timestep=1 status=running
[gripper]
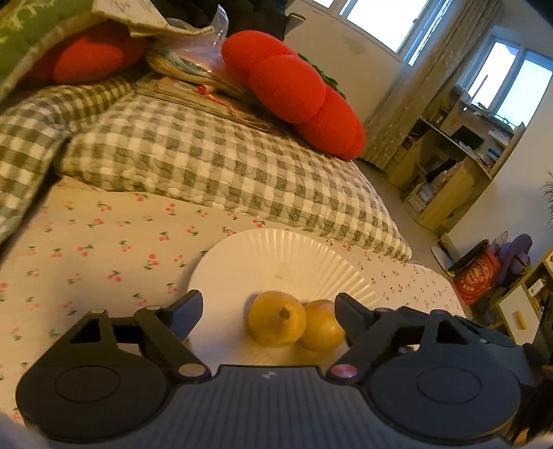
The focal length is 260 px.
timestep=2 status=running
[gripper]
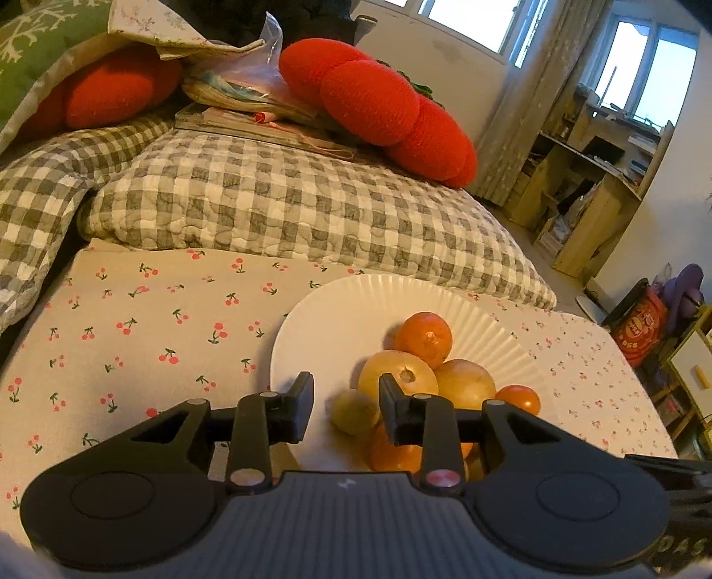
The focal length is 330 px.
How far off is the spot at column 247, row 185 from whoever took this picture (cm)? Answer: 28 cm
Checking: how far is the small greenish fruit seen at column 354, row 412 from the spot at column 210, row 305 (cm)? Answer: 14 cm
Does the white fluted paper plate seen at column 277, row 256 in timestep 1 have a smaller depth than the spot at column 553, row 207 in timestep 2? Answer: Yes
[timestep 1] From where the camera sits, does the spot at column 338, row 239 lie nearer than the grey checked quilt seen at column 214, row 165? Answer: No
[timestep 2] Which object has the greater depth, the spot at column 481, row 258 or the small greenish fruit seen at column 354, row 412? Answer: The spot at column 481, row 258
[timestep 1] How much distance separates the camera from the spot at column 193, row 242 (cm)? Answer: 27 cm
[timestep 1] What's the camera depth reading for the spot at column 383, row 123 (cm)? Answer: 191 cm
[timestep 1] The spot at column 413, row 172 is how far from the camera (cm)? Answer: 208 cm
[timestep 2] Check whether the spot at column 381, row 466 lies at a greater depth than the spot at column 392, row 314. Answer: No
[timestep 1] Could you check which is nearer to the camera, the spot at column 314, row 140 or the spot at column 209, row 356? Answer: The spot at column 209, row 356
